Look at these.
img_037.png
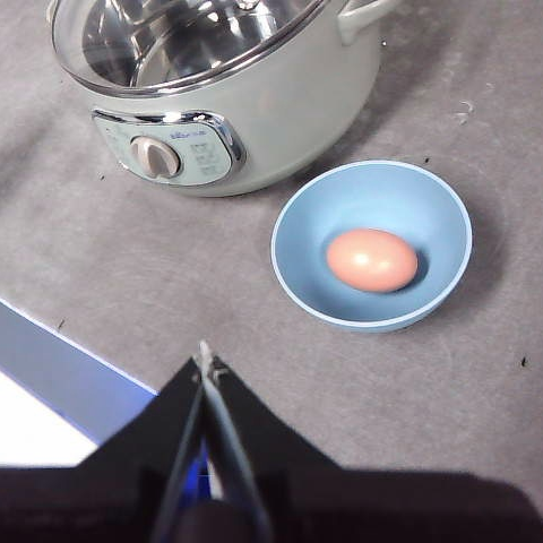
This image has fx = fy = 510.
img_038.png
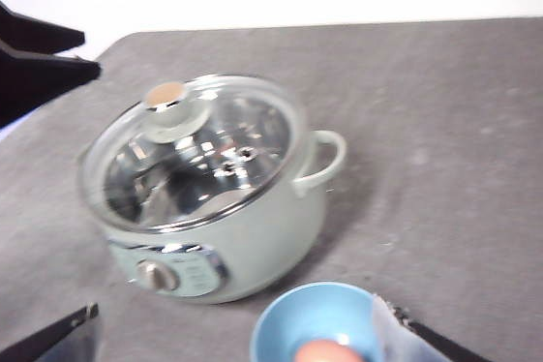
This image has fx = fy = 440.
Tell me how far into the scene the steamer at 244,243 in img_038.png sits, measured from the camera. 38.7cm
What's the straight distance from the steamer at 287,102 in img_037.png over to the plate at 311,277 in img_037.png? 12.2cm
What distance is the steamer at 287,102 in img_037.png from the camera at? 34.7cm
